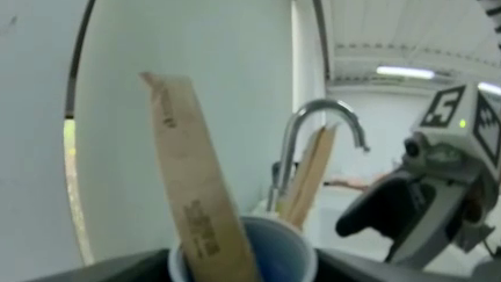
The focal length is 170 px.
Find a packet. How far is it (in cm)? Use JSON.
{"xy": [197, 199], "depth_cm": 9.3}
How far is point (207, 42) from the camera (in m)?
0.435
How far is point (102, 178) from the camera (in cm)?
22.4
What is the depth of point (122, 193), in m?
0.254
